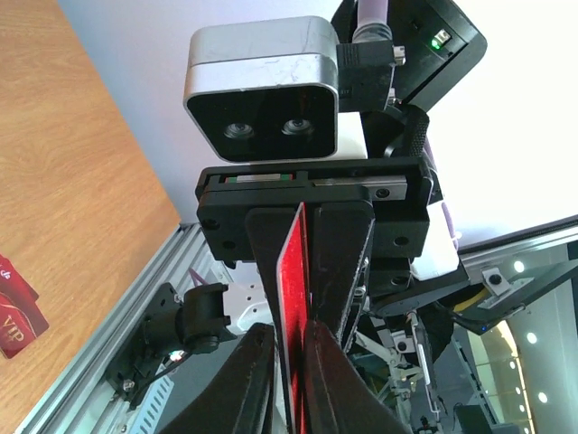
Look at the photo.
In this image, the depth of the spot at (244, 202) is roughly 14.3 cm.
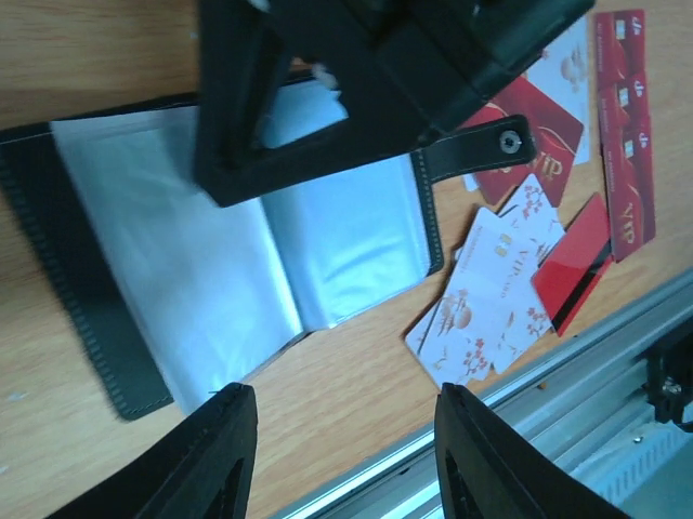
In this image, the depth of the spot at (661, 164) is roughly 30.7 cm.
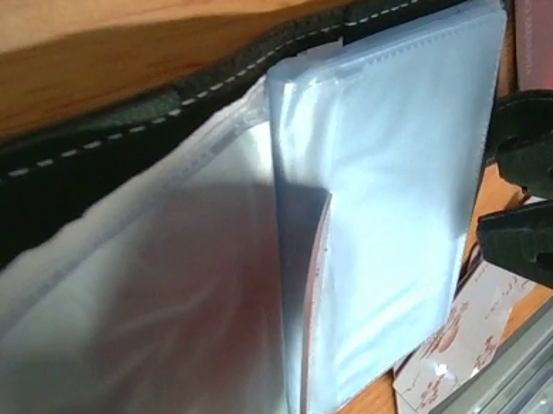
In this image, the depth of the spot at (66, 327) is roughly 8.4 cm.
